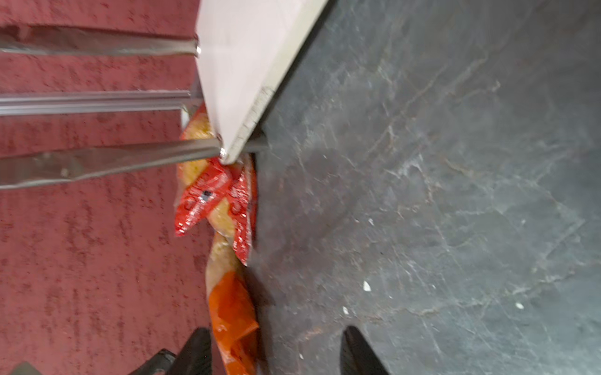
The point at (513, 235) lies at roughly 0.19 metres from the camera.
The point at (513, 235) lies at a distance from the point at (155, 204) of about 0.75 metres.
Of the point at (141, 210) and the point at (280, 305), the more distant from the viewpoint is the point at (141, 210).
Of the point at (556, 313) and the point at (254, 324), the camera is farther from the point at (254, 324).
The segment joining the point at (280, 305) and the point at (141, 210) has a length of 0.46 metres.
